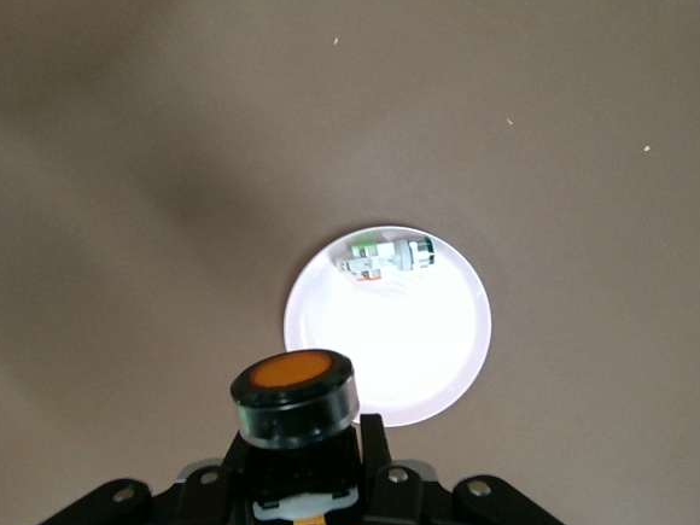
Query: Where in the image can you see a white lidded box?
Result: not in the image
Query: Tell me the distance from the camera to the spot at pixel 39,42.
Result: around 38.7 cm
Query: what is distance of the switch located at 295,401 to the camera
Result: around 11.7 cm
Query: Camera distance of the pink plate?
Result: around 43.3 cm
